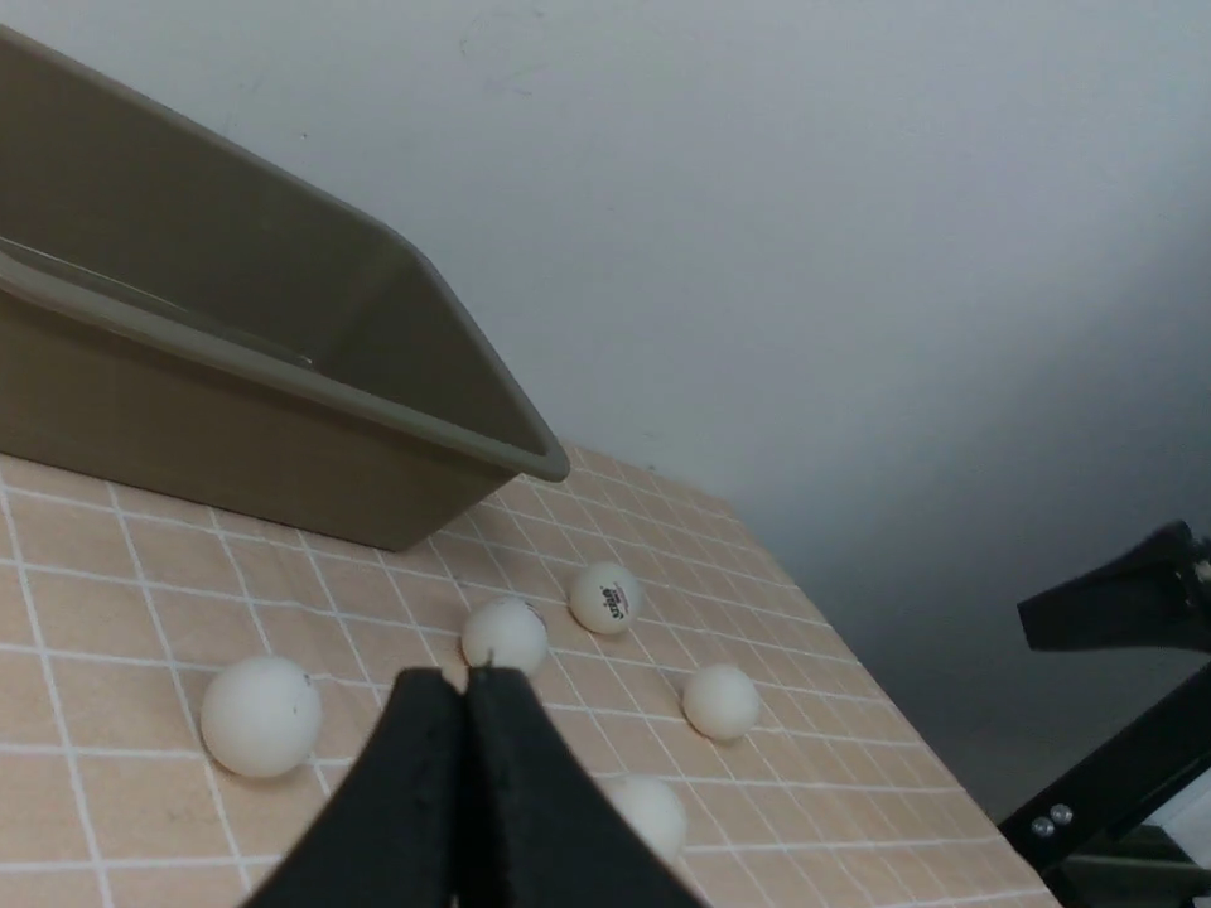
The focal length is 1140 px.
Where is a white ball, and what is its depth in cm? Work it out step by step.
Location: (260, 704)
Endpoints: (261, 656), (261, 777)
Apparent span = 777 − 656 = 121 px
Physical span ≈ 3.8 cm
Distance from the camera = focal length × physical span / apparent span = 1140 × 3.8 / 121 = 35.8 cm
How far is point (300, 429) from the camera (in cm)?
44.9
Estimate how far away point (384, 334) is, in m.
0.643
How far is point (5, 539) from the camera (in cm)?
38.9
